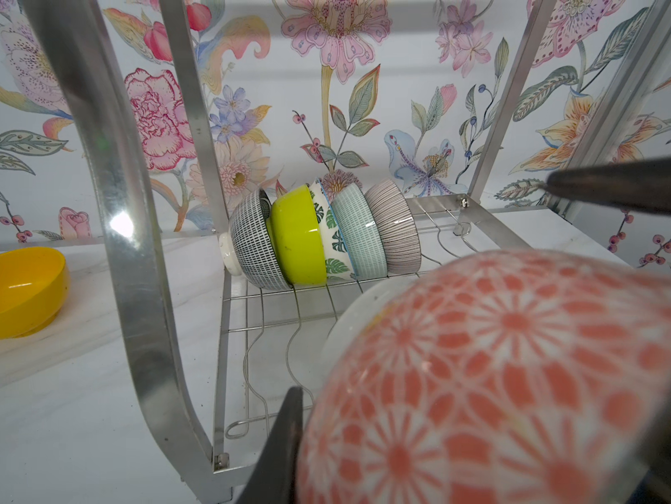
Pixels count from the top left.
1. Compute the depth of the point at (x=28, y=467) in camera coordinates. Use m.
The camera is 0.220 m from the point at (x=28, y=467).
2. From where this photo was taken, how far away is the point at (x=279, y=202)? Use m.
Estimated at 0.301 m.
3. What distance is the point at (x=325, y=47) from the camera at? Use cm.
That's 39.6 cm.
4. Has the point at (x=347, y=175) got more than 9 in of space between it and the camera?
yes
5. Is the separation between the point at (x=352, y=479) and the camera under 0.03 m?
no
